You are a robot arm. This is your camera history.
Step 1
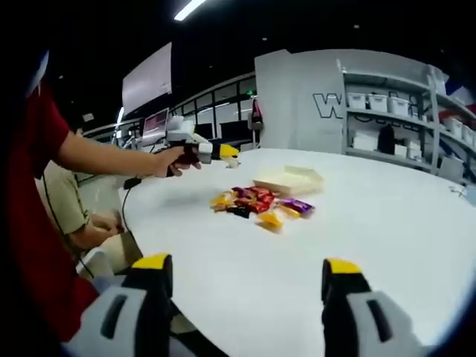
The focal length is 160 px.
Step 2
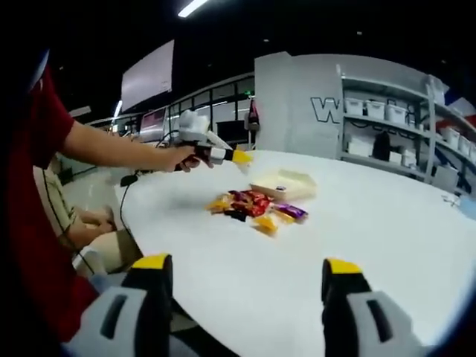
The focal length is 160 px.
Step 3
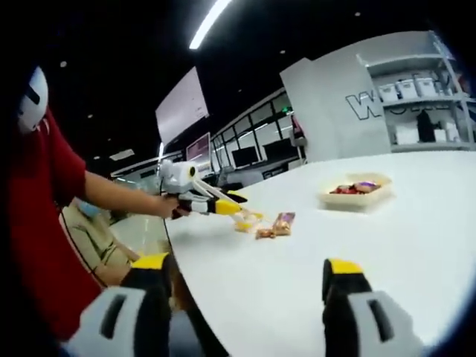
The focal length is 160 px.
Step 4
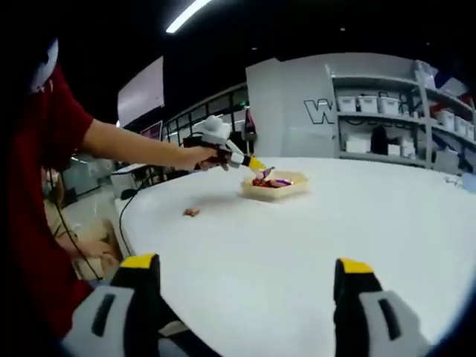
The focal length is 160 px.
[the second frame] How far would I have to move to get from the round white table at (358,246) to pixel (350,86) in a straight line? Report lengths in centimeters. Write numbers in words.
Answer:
Two hundred fifty-five centimetres
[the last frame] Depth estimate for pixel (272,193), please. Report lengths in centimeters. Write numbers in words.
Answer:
Thirty-nine centimetres
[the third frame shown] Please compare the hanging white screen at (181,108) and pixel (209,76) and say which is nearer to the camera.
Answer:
The hanging white screen at (181,108)
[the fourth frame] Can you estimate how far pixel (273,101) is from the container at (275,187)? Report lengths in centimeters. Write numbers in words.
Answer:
Two hundred fifty-four centimetres
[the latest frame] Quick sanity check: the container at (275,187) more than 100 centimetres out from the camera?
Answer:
Nope
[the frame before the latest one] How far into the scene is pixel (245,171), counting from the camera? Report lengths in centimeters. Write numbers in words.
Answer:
Two hundred sixty-seven centimetres
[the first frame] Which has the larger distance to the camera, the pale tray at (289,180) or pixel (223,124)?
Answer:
Pixel (223,124)
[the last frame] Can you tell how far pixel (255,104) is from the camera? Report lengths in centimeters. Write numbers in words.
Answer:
Two hundred fifty-seven centimetres
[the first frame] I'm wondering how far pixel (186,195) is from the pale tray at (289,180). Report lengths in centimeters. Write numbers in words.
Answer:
Thirty-one centimetres
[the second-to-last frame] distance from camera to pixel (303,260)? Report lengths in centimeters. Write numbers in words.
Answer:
Nineteen centimetres
